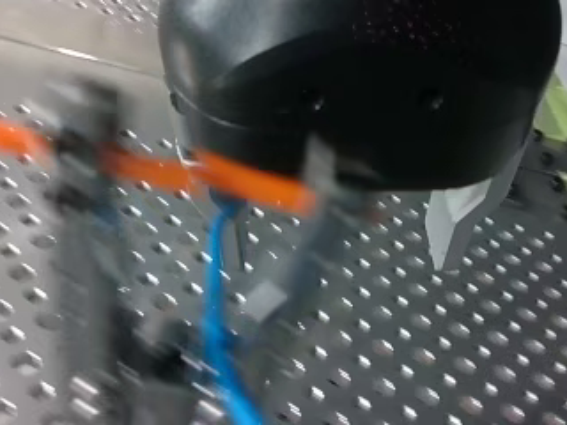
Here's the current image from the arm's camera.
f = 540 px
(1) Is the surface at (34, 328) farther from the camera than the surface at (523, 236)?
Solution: no
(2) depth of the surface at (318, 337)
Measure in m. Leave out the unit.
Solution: 0.239
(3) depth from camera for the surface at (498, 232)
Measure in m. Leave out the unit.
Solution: 0.322
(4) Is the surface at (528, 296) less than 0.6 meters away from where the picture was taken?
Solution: yes
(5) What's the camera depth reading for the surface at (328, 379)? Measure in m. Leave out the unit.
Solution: 0.224
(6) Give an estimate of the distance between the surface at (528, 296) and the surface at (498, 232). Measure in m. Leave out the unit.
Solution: 0.048
